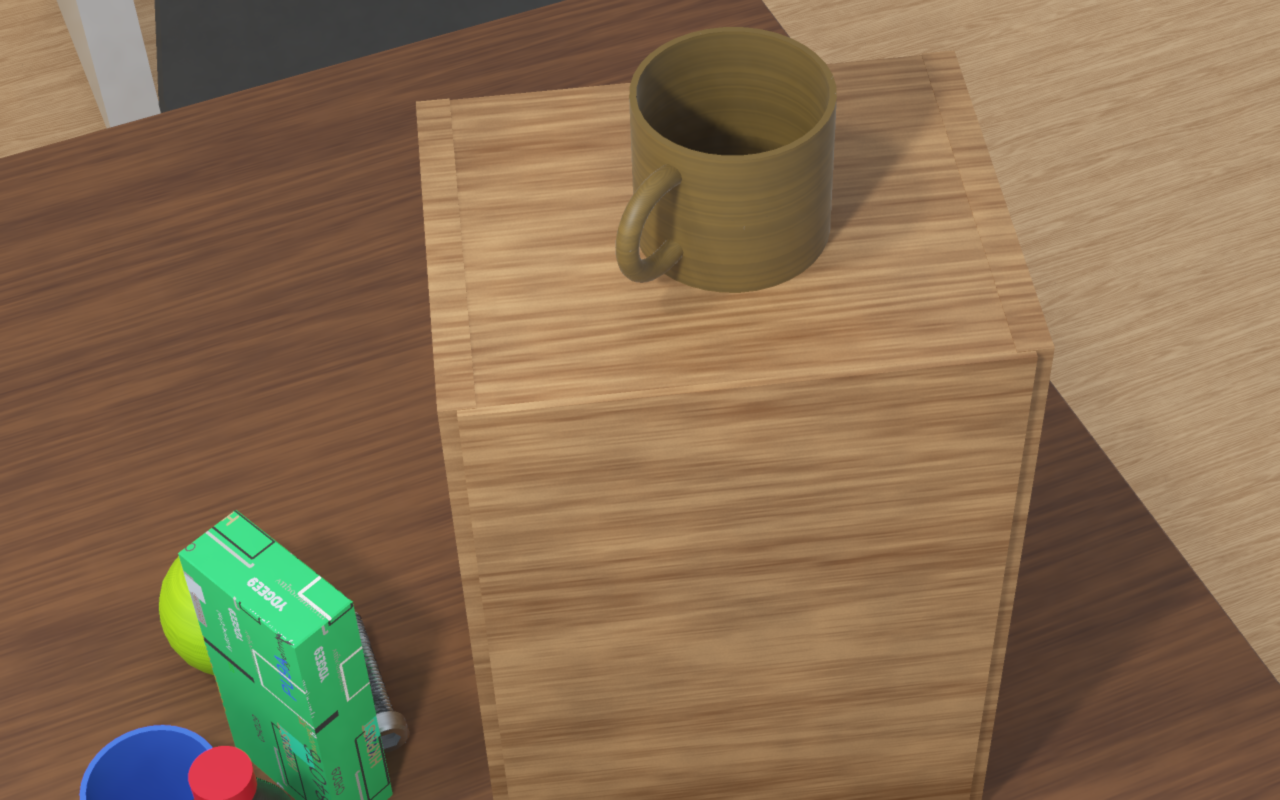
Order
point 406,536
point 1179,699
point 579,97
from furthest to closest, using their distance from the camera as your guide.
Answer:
point 406,536, point 1179,699, point 579,97

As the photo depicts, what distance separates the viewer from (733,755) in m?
1.112

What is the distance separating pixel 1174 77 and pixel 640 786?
1870mm

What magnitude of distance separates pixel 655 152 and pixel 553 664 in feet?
0.877

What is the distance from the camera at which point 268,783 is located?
1.062 m

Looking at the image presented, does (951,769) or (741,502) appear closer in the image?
(741,502)

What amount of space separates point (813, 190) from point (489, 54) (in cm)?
75.9

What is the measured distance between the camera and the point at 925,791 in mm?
1158

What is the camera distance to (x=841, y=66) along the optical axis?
3.436 feet

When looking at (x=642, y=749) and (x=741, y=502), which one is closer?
(x=741, y=502)

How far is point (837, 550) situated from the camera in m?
0.997

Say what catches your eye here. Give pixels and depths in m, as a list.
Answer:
- mug [721, 197]: 0.905 m

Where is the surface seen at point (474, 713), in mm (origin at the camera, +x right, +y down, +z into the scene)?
(-94, 178, 1238)

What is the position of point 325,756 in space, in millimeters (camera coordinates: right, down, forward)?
(-163, 184, 1127)

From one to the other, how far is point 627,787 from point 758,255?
1.080ft

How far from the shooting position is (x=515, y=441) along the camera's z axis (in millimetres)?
917

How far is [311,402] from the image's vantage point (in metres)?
1.403

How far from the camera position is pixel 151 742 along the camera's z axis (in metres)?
1.145
